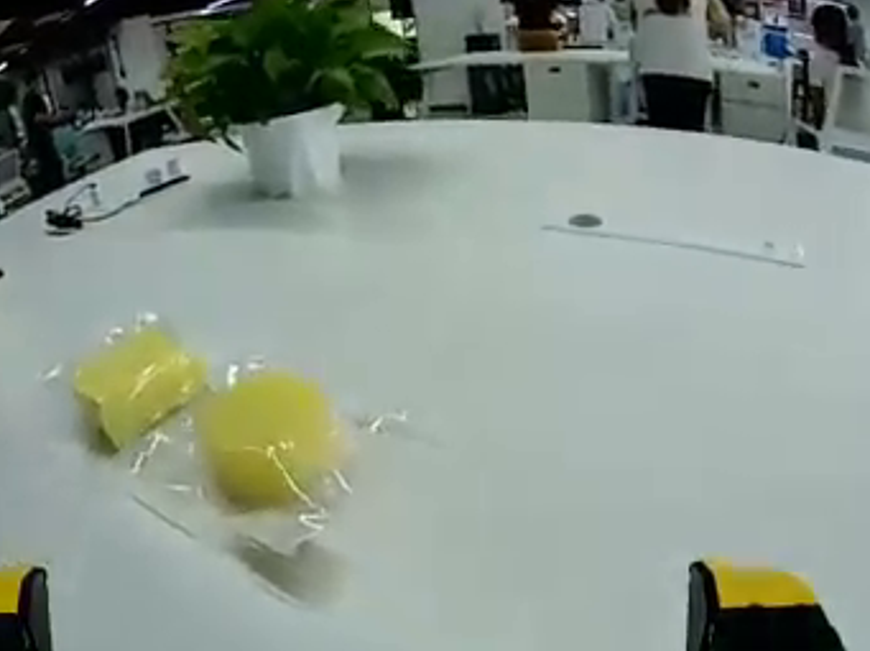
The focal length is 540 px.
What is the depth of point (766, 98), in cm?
212.1
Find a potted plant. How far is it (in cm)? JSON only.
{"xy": [276, 72], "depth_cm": 62.7}
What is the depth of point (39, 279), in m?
0.739
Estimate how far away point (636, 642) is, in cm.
18.2
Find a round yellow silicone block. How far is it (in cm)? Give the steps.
Pixel: (271, 435)
Opposite edges: (213, 471), (333, 414)
Size in the image = √((333 − 213)² + (471 − 414)²) = 133 px
Real size ≈ 7.5 cm
Depth = focal length × real size / size in the image = 540 × 7.5 / 133 = 30.5 cm
